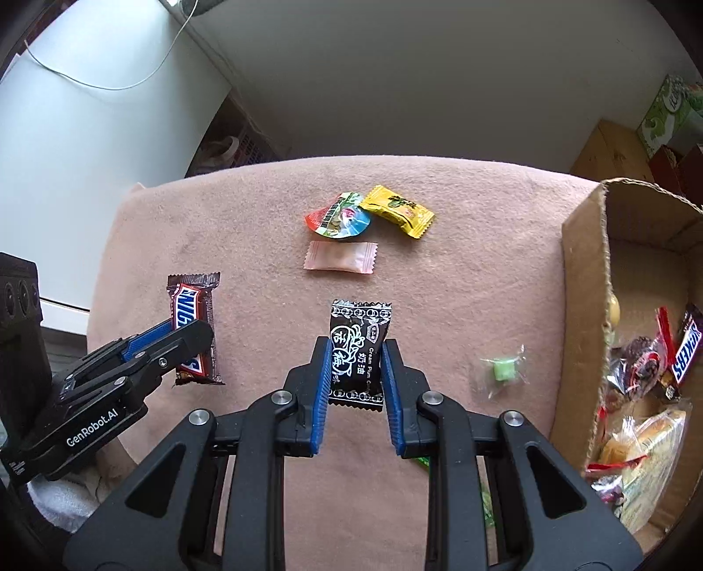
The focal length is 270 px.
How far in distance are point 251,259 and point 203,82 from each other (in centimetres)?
59.2

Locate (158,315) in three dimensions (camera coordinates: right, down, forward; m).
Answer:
(-0.203, 0.040, 0.228)

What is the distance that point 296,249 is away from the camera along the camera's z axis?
0.199 m

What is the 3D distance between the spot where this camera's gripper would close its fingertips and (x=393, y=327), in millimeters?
45

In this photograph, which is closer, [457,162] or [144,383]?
[144,383]

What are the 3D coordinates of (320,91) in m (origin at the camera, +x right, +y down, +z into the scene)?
(-0.083, -0.472, 0.568)

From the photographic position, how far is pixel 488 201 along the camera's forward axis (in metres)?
0.168

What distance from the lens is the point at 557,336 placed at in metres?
0.135

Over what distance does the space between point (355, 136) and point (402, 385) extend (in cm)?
79.7

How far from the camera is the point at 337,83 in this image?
53.6 cm

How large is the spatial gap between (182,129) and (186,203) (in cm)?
36.8

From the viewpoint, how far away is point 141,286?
0.248 meters

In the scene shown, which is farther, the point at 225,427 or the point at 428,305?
the point at 428,305

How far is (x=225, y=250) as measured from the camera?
219 millimetres

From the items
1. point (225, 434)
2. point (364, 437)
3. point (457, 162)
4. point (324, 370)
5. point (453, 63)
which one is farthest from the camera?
point (453, 63)

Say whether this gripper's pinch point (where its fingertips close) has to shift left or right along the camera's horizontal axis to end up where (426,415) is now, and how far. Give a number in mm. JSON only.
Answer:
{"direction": "right", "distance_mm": 21}

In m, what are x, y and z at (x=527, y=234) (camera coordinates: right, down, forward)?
(0.118, -0.029, 0.155)

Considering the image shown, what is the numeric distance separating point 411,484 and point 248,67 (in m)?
0.799

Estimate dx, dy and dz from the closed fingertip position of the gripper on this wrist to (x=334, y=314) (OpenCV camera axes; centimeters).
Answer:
(-1.0, -1.9, 0.1)

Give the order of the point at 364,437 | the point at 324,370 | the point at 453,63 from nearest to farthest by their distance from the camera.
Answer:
the point at 324,370, the point at 364,437, the point at 453,63

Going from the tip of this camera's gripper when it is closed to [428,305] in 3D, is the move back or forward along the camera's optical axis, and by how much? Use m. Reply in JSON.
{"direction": "forward", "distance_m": 0.035}

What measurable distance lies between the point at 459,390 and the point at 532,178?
16.0 cm

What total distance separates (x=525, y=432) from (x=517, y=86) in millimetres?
691

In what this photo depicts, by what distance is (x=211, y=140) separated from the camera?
0.661m

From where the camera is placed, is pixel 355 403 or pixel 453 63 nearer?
pixel 355 403

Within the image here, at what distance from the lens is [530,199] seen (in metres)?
0.160

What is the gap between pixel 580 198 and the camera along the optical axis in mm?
147
